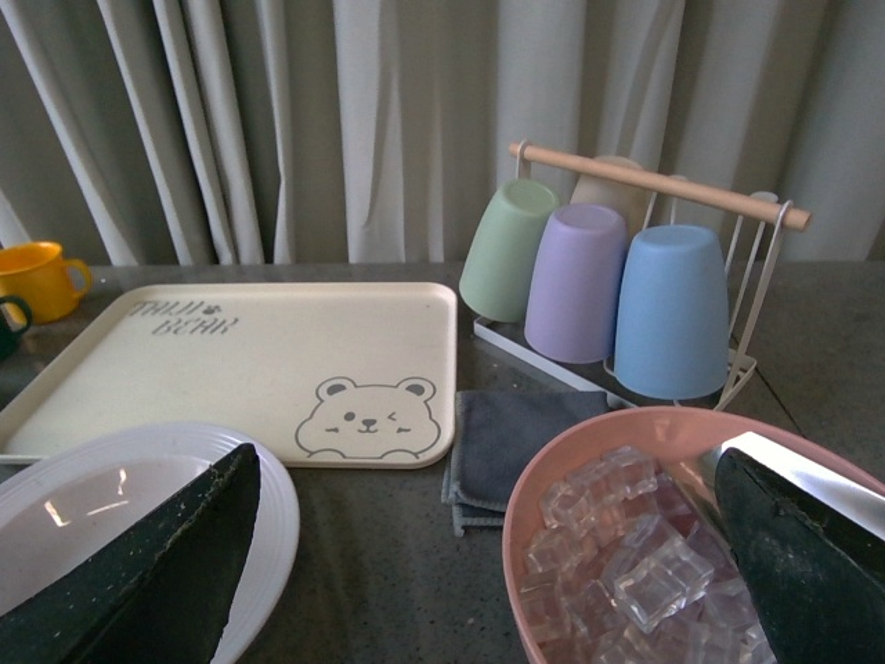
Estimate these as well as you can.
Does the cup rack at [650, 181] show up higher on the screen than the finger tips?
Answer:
Yes.
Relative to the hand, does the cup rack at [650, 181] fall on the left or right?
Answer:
right
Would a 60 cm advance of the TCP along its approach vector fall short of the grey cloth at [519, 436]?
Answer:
No.
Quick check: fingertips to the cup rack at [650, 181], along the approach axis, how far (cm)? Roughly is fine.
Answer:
37
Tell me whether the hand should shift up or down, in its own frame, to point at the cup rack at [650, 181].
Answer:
down
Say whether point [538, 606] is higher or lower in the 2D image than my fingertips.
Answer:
Lower.
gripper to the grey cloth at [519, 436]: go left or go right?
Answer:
right
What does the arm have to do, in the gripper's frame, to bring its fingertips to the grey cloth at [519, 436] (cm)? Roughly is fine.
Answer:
right: 5; down: 20; forward: 25
